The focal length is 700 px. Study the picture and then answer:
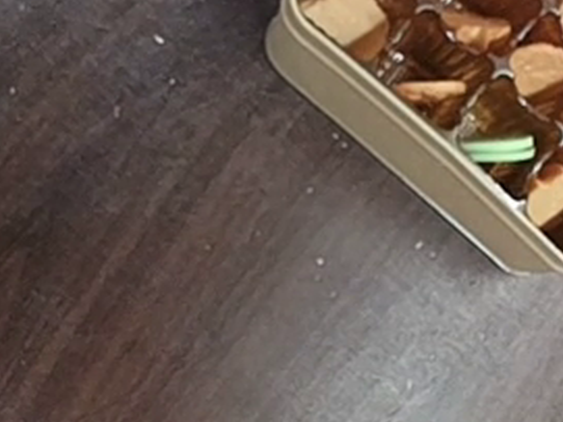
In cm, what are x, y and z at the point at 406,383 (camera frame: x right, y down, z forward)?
(5.8, 8.1, 31.8)

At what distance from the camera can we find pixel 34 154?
11.83 inches

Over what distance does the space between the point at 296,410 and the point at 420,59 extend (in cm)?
16.7

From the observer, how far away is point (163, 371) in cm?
30.0

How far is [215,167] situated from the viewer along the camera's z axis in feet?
1.032

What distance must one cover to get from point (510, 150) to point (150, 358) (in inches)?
7.11

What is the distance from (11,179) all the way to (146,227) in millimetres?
65

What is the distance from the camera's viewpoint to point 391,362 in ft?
1.043

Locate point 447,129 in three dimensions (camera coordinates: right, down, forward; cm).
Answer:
(7.0, -3.4, 28.9)

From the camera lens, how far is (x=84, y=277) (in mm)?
299

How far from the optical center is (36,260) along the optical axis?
0.970 feet

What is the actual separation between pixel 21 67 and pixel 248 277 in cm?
14.2

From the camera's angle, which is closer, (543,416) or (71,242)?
(71,242)

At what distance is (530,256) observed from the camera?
0.977 ft

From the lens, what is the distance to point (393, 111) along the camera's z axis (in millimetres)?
278

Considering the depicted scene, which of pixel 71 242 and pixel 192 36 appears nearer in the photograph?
pixel 71 242

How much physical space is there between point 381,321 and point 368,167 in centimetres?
7.2

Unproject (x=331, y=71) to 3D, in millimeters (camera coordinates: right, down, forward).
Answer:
(20, -57, 284)

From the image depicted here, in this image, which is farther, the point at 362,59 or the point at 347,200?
the point at 347,200

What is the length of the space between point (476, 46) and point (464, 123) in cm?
3.6

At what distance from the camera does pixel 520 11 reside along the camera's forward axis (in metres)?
0.301
